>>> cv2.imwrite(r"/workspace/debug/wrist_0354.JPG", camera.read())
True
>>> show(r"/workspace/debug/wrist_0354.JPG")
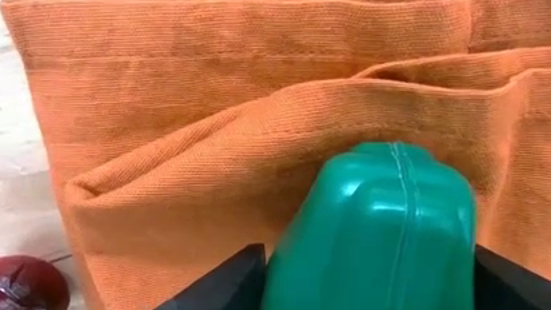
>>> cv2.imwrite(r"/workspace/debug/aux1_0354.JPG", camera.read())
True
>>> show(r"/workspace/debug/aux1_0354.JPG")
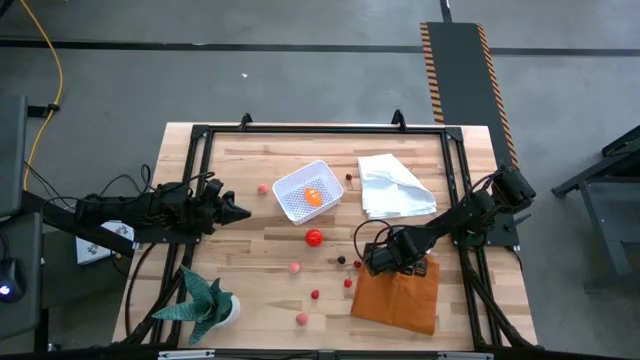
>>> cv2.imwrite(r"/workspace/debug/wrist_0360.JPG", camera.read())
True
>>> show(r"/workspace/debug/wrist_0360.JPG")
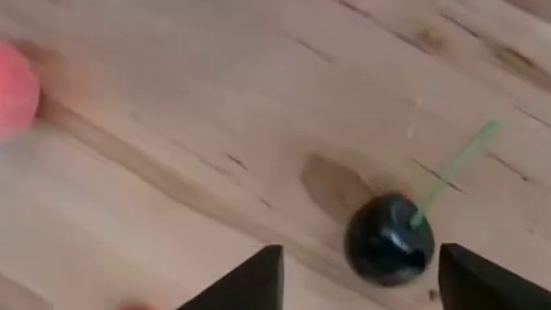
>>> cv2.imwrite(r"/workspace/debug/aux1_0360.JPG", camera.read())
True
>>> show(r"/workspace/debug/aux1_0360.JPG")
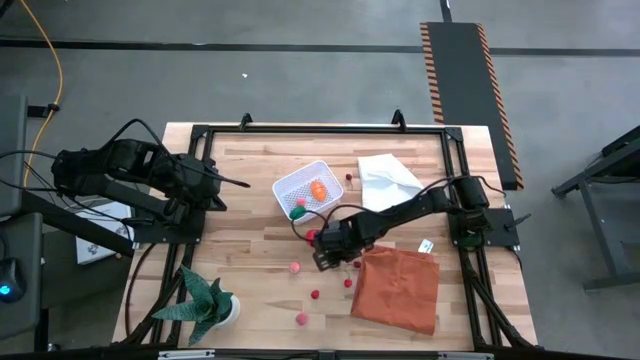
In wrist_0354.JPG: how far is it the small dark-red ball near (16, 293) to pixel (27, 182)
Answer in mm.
30

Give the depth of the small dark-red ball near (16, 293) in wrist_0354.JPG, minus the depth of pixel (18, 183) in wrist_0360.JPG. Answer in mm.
-57

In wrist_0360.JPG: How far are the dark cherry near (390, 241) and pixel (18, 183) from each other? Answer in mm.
144

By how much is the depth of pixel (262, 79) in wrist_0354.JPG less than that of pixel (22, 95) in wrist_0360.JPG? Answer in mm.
39

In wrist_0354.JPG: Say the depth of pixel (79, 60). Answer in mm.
108

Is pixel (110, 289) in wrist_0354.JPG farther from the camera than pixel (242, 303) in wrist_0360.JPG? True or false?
True.

